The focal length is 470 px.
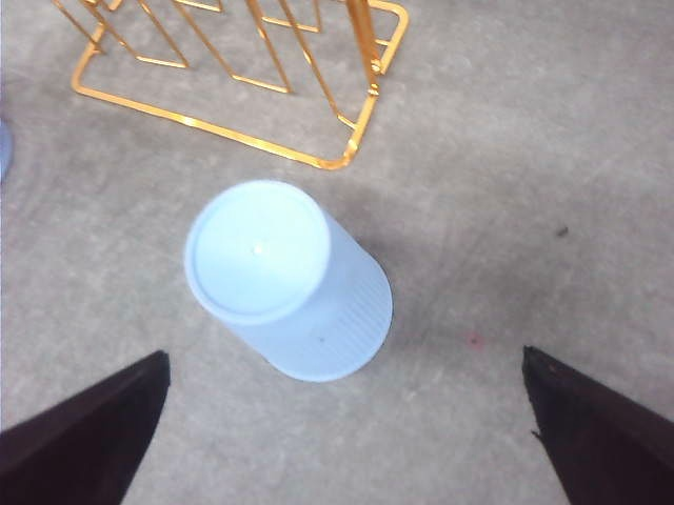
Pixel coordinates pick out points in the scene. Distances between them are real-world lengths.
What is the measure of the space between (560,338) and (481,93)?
15.8cm

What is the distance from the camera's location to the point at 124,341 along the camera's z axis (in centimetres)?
29.2

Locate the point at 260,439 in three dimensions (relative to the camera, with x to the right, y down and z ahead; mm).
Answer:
(-47, 103, 261)

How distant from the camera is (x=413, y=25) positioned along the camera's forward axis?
32.8 cm

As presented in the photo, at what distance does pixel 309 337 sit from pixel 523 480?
0.441ft

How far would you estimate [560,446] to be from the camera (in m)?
0.097

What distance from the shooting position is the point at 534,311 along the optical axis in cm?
25.8

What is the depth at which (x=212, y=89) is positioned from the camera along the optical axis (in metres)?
0.340

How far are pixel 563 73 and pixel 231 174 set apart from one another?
0.221m

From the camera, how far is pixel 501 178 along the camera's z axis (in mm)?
284

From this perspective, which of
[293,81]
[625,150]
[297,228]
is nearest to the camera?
[297,228]

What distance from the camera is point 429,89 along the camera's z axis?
310 millimetres

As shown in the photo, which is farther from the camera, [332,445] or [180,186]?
[180,186]

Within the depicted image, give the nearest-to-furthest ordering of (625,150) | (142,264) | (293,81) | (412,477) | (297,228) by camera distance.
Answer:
(297,228) < (412,477) < (625,150) < (142,264) < (293,81)

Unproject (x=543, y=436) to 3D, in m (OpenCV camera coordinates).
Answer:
(0.043, 0.040, 0.104)

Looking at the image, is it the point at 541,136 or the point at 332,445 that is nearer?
the point at 332,445

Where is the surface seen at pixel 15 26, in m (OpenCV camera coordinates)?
(-0.276, -0.187, 0.395)

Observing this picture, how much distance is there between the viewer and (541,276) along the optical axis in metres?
0.263

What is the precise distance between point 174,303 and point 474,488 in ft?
0.649

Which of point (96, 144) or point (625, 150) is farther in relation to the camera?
point (96, 144)

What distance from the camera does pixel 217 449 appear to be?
26.3cm

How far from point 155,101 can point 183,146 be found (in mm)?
47
